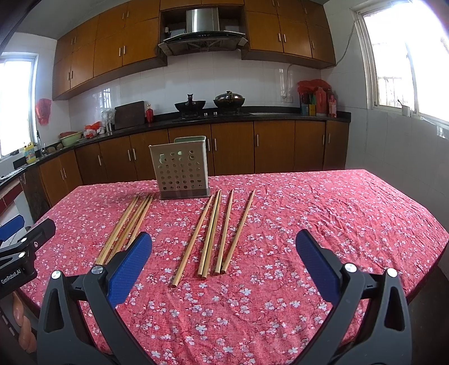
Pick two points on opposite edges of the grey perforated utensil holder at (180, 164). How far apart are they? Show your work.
Actual span ≈ 12.6 cm
Edge pixels: (154, 170), (207, 166)
Span in the image = √((207 - 154)² + (170 - 166)²) = 53 px
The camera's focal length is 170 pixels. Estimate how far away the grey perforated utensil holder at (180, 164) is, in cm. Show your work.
Distance from the camera = focal length × actual span / span in the image = 170 × 12.6 / 53 = 40.4 cm
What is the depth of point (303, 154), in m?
1.578
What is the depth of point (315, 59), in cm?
136.1
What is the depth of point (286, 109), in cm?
190.5
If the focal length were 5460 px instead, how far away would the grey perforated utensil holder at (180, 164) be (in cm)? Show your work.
Distance from the camera = focal length × actual span / span in the image = 5460 × 12.6 / 53 = 1298.0 cm
